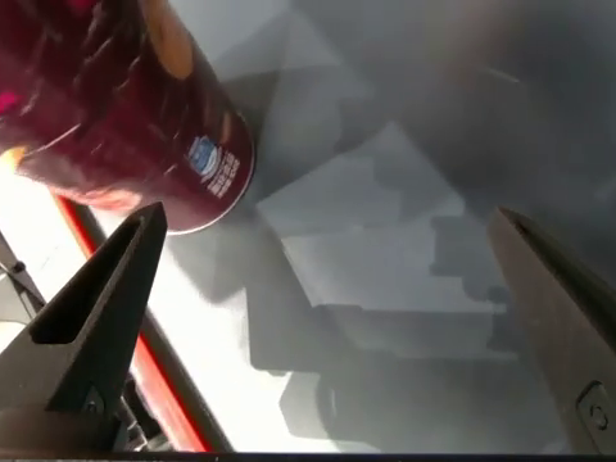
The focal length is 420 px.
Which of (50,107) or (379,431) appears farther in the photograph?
(379,431)

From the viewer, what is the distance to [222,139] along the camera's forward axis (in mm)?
156

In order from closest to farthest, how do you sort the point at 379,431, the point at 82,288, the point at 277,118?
the point at 82,288 < the point at 379,431 < the point at 277,118

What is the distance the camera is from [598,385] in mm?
79

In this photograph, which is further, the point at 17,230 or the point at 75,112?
the point at 17,230

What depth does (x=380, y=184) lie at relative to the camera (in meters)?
0.191

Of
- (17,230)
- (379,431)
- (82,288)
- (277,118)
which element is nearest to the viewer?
(82,288)

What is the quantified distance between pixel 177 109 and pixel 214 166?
3.6 centimetres

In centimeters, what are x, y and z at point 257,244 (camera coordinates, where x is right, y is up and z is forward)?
(-2.3, -0.6, 19.1)

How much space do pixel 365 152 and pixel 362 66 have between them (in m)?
0.044

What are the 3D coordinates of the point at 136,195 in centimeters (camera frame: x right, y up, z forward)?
(-5.6, 1.2, 13.6)

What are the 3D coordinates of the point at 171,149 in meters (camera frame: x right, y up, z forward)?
(-0.043, 0.025, 0.130)

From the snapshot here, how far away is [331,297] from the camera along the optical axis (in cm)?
18.4

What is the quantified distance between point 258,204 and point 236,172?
0.022 m

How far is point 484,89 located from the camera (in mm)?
193

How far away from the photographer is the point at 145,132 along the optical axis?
11.6cm

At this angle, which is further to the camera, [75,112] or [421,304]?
[421,304]

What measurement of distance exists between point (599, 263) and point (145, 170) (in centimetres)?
18.1

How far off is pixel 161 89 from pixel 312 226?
9.6 centimetres

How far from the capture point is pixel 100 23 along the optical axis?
0.287 feet

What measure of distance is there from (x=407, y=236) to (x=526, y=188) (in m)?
0.056

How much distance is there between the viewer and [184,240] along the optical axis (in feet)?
0.639

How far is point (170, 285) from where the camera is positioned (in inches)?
7.52
